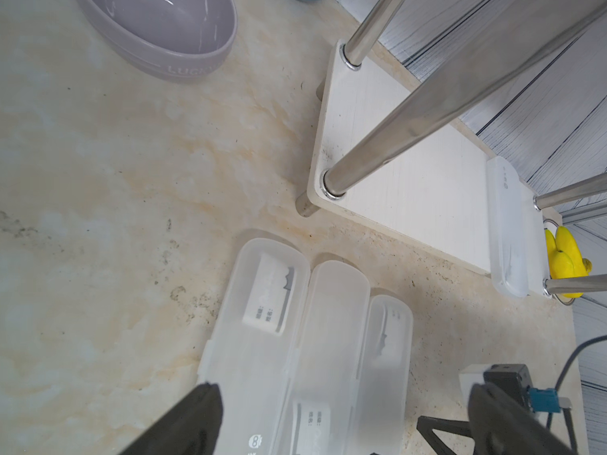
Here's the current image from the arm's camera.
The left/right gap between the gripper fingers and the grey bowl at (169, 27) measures 6.2 inches left.
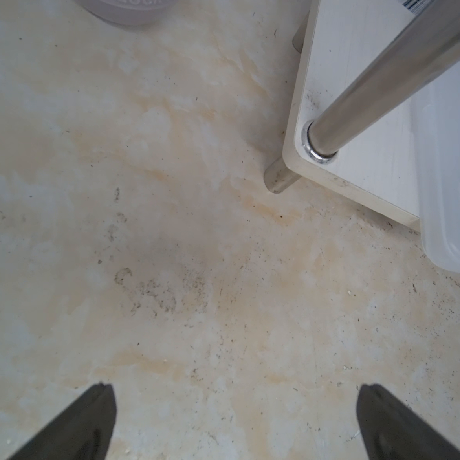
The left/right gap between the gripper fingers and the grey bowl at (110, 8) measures 3.2 inches left.
